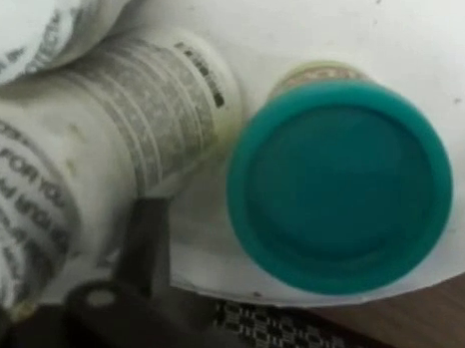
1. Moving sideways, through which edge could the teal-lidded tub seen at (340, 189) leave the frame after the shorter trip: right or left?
right
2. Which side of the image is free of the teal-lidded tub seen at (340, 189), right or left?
left
